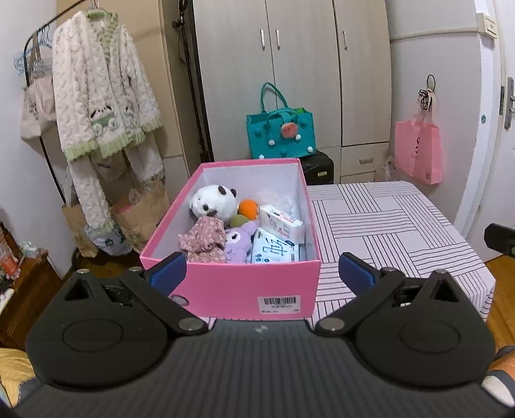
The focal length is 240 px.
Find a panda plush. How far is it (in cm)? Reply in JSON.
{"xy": [214, 203], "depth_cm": 39.6}
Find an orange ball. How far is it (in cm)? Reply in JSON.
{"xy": [248, 208], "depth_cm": 47.1}
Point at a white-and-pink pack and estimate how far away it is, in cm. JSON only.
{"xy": [283, 222], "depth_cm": 38.5}
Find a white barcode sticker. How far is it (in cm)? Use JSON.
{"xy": [279, 304], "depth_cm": 26.6}
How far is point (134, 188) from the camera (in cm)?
116.4
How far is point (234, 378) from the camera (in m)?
0.04
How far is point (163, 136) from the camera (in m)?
1.21
